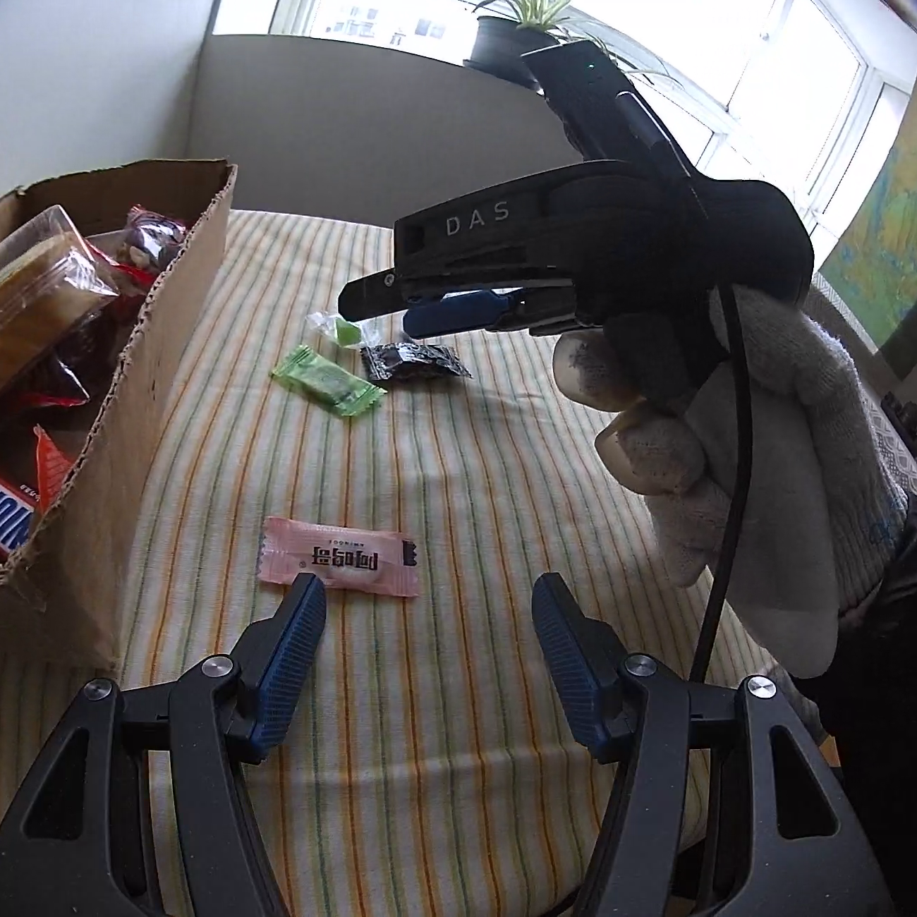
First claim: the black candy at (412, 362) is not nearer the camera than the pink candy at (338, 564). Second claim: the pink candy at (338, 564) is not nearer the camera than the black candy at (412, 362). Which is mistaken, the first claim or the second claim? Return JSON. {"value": "the second claim"}
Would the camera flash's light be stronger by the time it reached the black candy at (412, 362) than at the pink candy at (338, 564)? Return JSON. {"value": "no"}
